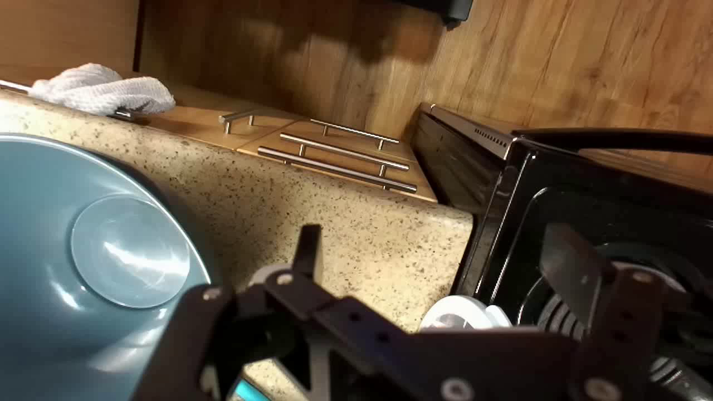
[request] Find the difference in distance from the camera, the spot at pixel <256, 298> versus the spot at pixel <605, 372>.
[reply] about 1.7 in
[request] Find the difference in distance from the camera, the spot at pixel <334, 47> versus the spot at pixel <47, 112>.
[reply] about 32.2 in
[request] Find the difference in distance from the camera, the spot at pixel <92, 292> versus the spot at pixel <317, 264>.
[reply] about 13.2 in
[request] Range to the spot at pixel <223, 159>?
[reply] about 16.8 in
